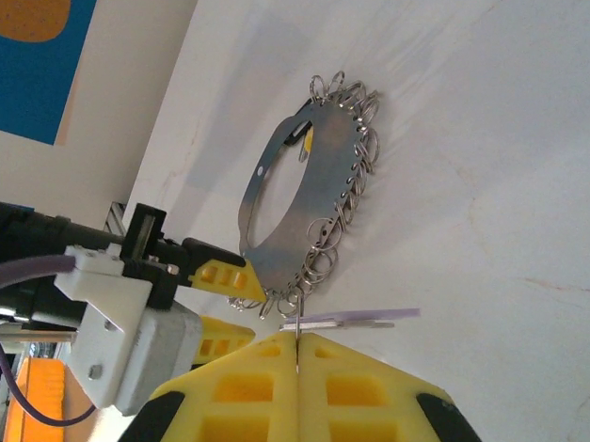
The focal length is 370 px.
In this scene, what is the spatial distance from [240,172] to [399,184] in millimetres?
193

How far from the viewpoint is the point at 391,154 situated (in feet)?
0.750

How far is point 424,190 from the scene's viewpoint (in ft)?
0.675

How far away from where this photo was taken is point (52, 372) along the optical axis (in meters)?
0.705

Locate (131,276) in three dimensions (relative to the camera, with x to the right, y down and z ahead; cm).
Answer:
(-7.1, 2.4, 16.0)

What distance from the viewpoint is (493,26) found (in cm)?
19.5

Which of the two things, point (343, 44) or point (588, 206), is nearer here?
point (588, 206)

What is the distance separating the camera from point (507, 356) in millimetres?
157

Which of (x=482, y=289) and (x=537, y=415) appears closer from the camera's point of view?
(x=537, y=415)

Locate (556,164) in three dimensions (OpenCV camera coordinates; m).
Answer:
(0.113, -0.025, 0.159)

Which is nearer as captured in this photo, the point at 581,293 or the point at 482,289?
the point at 581,293

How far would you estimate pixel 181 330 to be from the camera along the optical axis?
15.7cm

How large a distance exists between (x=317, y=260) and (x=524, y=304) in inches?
5.17

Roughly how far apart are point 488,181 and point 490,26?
0.088 metres

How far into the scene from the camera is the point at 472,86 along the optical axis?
197 millimetres

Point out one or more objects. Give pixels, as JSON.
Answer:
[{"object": "keyring", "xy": [332, 149]}, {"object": "pale lilac key", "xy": [362, 318]}]

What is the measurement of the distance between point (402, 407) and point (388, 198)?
0.569ft

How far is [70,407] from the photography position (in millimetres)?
648
